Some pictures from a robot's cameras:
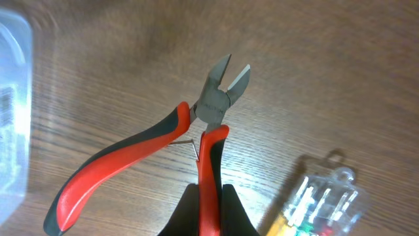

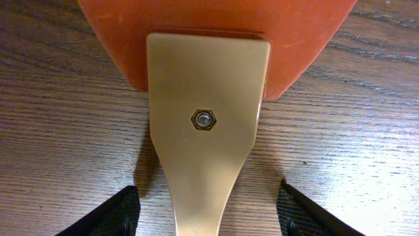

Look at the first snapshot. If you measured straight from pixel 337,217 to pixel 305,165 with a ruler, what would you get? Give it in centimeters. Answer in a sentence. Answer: distance from pixel 337,217 to pixel 305,165 is roughly 8.4 centimetres
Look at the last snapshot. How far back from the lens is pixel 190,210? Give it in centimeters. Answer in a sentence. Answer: The depth of pixel 190,210 is 7.9 centimetres.
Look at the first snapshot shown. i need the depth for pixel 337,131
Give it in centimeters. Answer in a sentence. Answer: The camera's distance to pixel 337,131 comes out to 19.9 centimetres.
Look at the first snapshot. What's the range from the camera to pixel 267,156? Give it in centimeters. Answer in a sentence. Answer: Along the camera's viewing axis, pixel 267,156 is 20.3 centimetres out.
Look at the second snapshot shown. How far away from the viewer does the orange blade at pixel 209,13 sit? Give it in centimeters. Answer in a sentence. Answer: The estimated depth of the orange blade at pixel 209,13 from the camera is 5.8 centimetres.
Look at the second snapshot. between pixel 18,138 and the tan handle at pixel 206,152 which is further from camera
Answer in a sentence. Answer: When pixel 18,138 and the tan handle at pixel 206,152 are compared by camera distance, the farther is pixel 18,138.
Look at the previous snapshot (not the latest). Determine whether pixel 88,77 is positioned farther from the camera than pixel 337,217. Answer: No.
